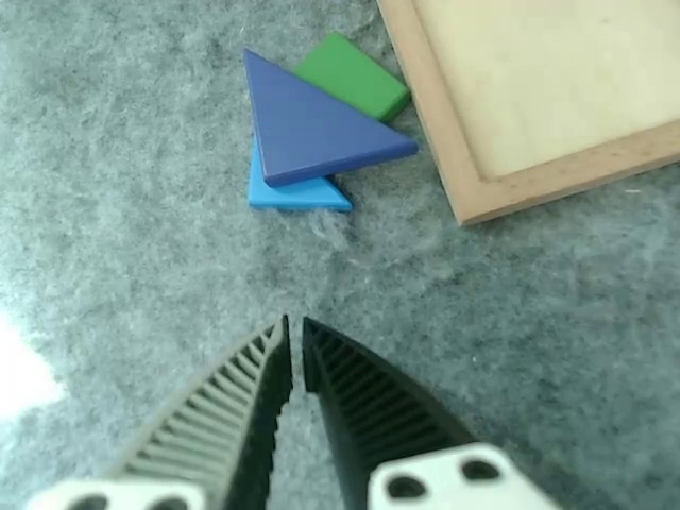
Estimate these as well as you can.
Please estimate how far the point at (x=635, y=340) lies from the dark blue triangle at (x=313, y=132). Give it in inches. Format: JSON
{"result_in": 4.3}

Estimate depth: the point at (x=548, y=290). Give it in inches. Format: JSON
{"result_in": 5.6}

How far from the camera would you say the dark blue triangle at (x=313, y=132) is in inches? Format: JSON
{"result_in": 5.6}

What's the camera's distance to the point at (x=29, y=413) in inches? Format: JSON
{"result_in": 6.4}

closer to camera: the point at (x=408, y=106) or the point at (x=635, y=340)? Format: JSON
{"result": "point at (x=635, y=340)"}

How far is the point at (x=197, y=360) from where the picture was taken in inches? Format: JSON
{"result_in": 6.1}

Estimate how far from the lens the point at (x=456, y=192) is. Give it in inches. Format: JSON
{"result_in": 5.7}

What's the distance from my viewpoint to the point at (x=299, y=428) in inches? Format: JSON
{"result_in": 5.8}

